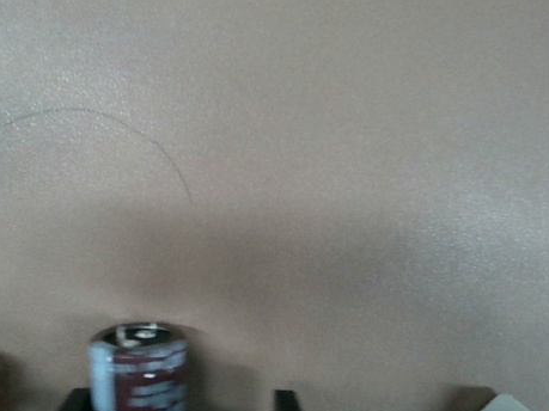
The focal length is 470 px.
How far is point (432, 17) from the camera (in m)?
0.148
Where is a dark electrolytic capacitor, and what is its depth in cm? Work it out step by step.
Location: (138, 357)
Endpoints: (93, 408), (185, 408)
Span in pixels = 185 − 93 = 92 px
Actual span ≈ 2.8 cm
Distance from the camera = focal length × actual span ÷ span in pixels = 470 × 2.8 ÷ 92 = 14.3 cm
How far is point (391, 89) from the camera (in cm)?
15.1
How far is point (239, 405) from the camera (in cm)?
16.7
